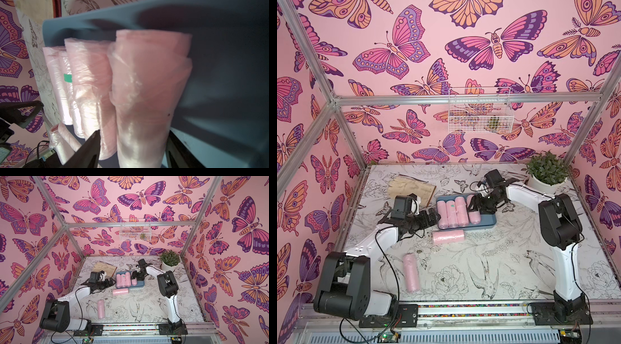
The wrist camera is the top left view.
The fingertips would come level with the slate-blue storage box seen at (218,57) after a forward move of 0.3 inches.
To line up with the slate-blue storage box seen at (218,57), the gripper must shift right.
